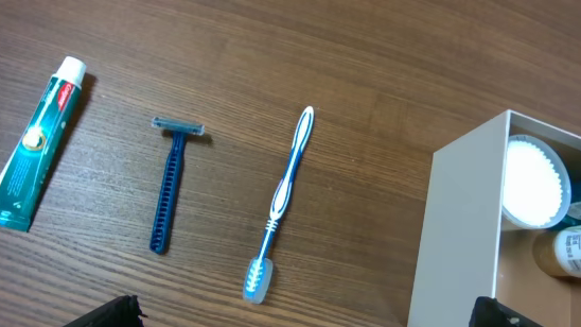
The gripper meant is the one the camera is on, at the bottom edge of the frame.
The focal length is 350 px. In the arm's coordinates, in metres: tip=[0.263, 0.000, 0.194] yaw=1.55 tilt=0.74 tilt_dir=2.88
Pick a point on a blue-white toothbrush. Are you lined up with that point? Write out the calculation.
Blue-white toothbrush: pixel (258, 277)
Spot straight below the gripper: (253, 292)
Gap right in the image ≈ 0.003 m
Gap up in the image ≈ 0.012 m
Image right, in the arm's axes = (cos(yaw), sin(yaw)) = (cos(1.55), sin(1.55)) = (0.021, 1.000)
Image up, in the arm's axes = (-sin(yaw), cos(yaw)) = (-1.000, 0.021)
Move = gap right · image right + gap up · image up = 0.003 · (0.021, 1.000) + 0.012 · (-1.000, 0.021) = (-0.012, 0.003) m
New position = tip + move = (0.263, 0.000) + (-0.012, 0.003) = (0.251, 0.003) m
Length of the move = √((-0.012)² + 0.003²) = 0.012 m
Lined up (within 0.02 m)? 0.012 < 0.02, so yes
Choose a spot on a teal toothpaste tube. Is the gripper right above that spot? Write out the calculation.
Teal toothpaste tube: pixel (7, 206)
Spot straight below the gripper: (253, 292)
Gap right in the image ≈ -0.187 m
Gap up in the image ≈ 0.060 m
Image right, in the arm's axes = (cos(yaw), sin(yaw)) = (cos(1.55), sin(1.55)) = (0.021, 1.000)
Image up, in the arm's axes = (-sin(yaw), cos(yaw)) = (-1.000, 0.021)
Move = gap right · image right + gap up · image up = -0.187 · (0.021, 1.000) + 0.060 · (-1.000, 0.021) = (-0.064, -0.186) m
New position = tip + move = (0.263, 0.000) + (-0.064, -0.186) = (0.199, -0.186) m
Length of the move = √((-0.064)² + (-0.186)²) = 0.197 m
Lined up (within 0.02 m)? 0.197 ≥ 0.02, so no
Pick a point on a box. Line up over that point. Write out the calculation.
Box: pixel (474, 258)
Spot straight below the gripper: (253, 292)
Gap right in the image ≈ 0.154 m
Gap up in the image ≈ 0.026 m
Image right, in the arm's axes = (cos(yaw), sin(yaw)) = (cos(1.55), sin(1.55)) = (0.021, 1.000)
Image up, in the arm's axes = (-sin(yaw), cos(yaw)) = (-1.000, 0.021)
Move = gap right · image right + gap up · image up = 0.154 · (0.021, 1.000) + 0.026 · (-1.000, 0.021) = (-0.023, 0.155) m
New position = tip + move = (0.263, 0.000) + (-0.023, 0.155) = (0.240, 0.155) m
Length of the move = √((-0.023)² + 0.155²) = 0.157 m
Lined up to begin with (within 0.02 m)? 0.157 ≥ 0.02, so no
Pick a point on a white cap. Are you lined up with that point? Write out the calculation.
White cap: pixel (71, 69)
Spot straight below the gripper: (253, 292)
Gap right in the image ≈ -0.159 m
Gap up in the image ≈ 0.175 m
Image right, in the arm's axes = (cos(yaw), sin(yaw)) = (cos(1.55), sin(1.55)) = (0.021, 1.000)
Image up, in the arm's axes = (-sin(yaw), cos(yaw)) = (-1.000, 0.021)
Move = gap right · image right + gap up · image up = -0.159 · (0.021, 1.000) + 0.175 · (-1.000, 0.021) = (-0.178, -0.155) m
New position = tip + move = (0.263, 0.000) + (-0.178, -0.155) = (0.085, -0.155) m
Length of the move = √((-0.178)² + (-0.155)²) = 0.236 m
Lined up (within 0.02 m)? 0.236 ≥ 0.02, so no
